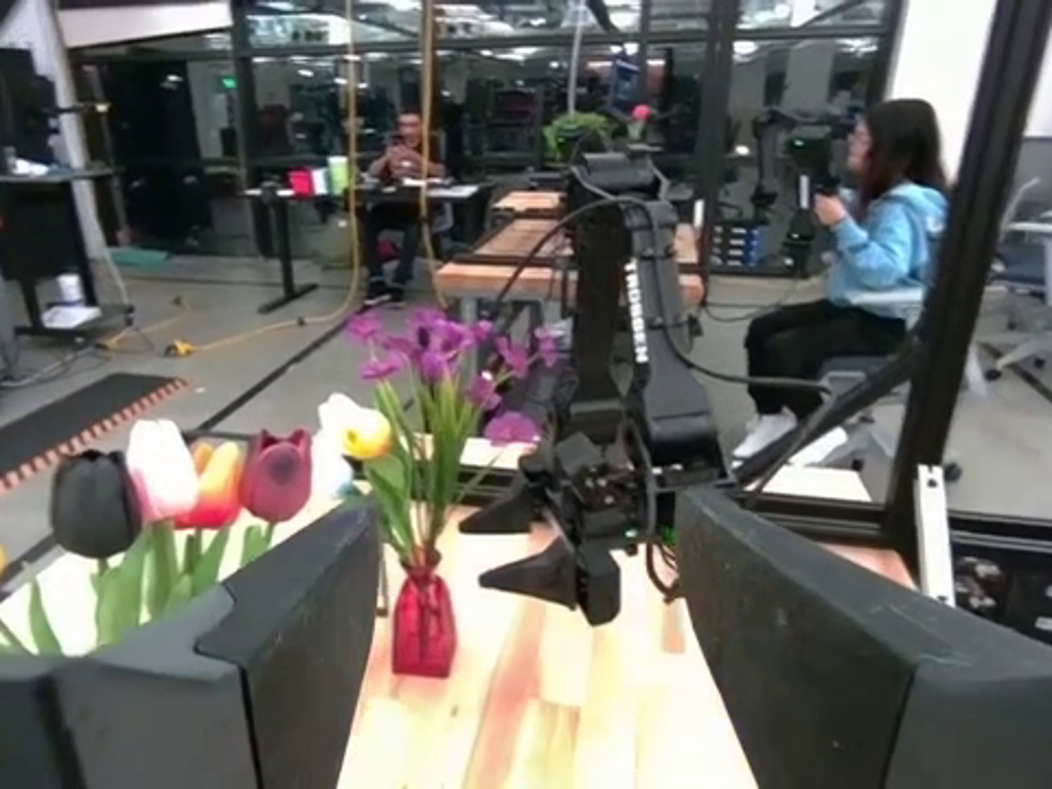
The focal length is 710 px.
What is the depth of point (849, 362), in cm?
235.7
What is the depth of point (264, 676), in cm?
6.1
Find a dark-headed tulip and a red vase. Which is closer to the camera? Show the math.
Dark-headed tulip: at (97, 522), depth ~ 29.3 cm
Red vase: at (424, 616), depth ~ 61.5 cm
Depths: 29.3 < 61.5
Closer to the camera: dark-headed tulip
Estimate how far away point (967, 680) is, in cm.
5.4
